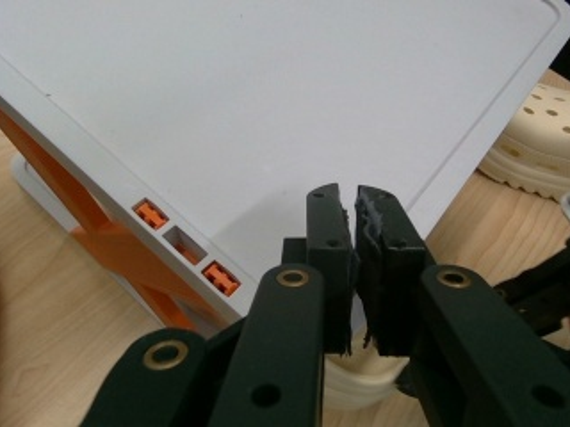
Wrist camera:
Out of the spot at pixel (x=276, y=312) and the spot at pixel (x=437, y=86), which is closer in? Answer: the spot at pixel (x=276, y=312)
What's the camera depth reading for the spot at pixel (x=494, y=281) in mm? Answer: around 302 millimetres
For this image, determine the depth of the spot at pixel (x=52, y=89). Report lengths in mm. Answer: around 125 millimetres
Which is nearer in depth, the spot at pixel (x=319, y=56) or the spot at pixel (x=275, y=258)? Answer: the spot at pixel (x=275, y=258)
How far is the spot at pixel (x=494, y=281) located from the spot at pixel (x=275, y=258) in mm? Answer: around 275 millimetres
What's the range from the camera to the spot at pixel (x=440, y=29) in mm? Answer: around 173 millimetres
